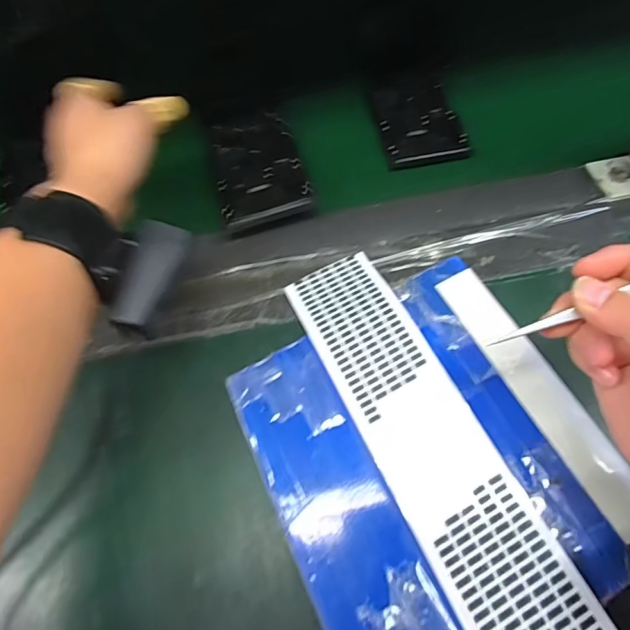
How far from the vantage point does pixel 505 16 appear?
133.2cm

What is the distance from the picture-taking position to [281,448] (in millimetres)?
295

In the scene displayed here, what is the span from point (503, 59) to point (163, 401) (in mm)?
1636

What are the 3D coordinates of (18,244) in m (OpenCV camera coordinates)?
(-0.150, -0.037, 0.235)

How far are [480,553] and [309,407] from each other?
12.3 cm

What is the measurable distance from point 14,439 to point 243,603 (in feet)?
0.49

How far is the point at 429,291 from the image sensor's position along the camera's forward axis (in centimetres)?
32.6

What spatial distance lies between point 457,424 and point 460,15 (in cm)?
157.7

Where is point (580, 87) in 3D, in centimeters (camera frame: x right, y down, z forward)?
(90.3, -77.1, 139.1)

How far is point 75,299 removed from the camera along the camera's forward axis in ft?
0.81

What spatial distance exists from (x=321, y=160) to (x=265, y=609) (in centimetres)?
33.0

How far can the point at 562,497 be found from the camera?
267 mm

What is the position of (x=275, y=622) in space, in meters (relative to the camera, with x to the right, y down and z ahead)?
(-0.020, 0.163, 0.272)

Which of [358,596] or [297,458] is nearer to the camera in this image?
[358,596]

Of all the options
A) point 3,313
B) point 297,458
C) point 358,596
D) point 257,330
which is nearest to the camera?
point 3,313

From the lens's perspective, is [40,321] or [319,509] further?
[319,509]

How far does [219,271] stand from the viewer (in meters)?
0.35

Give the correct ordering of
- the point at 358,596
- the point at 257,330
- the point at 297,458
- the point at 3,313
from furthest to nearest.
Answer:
the point at 257,330, the point at 297,458, the point at 358,596, the point at 3,313

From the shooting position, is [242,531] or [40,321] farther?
[242,531]

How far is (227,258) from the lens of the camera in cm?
35.3

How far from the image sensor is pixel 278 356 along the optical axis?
1.041 feet

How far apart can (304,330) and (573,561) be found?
0.653 feet

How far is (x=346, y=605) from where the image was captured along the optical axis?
0.26 metres
